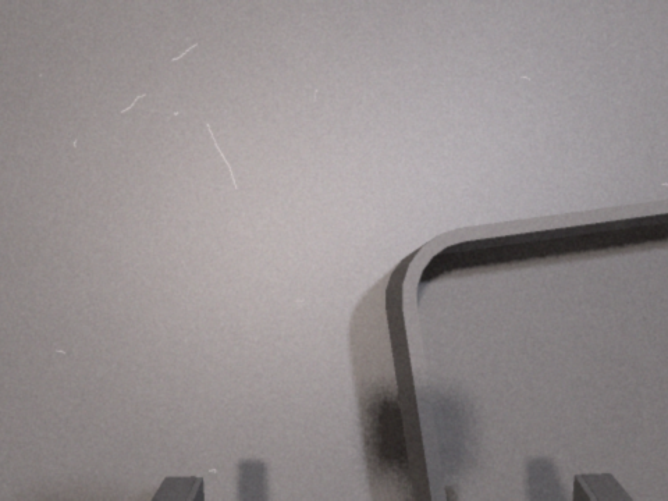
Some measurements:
The nearer to the camera, of the point at (496,228) and the point at (437,201), is the point at (496,228).
Relative to the camera, the point at (436,27) sits at a depth of 0.28 m.
The point at (617,22) has a depth from the camera of 0.29 m.
